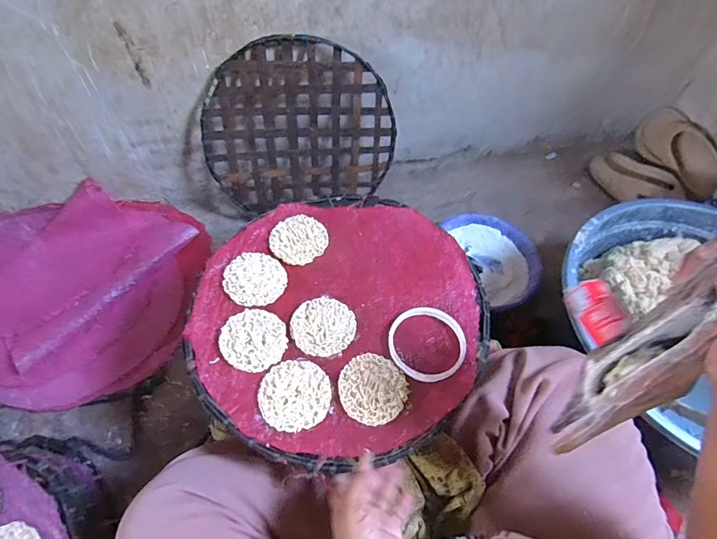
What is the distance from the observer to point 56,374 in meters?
0.65

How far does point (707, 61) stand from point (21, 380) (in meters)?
1.41

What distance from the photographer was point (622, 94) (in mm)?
888

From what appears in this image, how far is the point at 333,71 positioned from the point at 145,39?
280 millimetres

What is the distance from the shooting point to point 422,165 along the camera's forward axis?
0.94 m

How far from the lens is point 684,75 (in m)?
0.87

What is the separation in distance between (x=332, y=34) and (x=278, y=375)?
0.53m

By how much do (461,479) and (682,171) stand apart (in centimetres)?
87.5

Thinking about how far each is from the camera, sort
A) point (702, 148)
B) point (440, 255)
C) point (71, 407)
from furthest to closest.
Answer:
point (702, 148) → point (71, 407) → point (440, 255)

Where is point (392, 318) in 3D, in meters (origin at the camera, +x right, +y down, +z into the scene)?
(0.042, 0.060, 0.505)

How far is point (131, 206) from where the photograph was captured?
0.80 m

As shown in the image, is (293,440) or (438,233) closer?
(293,440)

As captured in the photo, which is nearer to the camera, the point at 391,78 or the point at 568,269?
the point at 568,269

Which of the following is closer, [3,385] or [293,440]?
[293,440]

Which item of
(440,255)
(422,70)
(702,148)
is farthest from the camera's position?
(702,148)

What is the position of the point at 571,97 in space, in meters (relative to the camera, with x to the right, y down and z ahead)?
(0.452, -0.365, 0.869)

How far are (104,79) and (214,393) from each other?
51.0 cm

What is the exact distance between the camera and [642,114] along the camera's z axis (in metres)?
0.92

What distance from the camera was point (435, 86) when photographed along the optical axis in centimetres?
76.5

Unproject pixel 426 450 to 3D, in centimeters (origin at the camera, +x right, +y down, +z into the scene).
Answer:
(7.9, 20.9, 47.3)

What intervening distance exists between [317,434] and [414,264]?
24.5 cm

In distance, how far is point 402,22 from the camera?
0.66 metres

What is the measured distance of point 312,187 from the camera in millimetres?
809
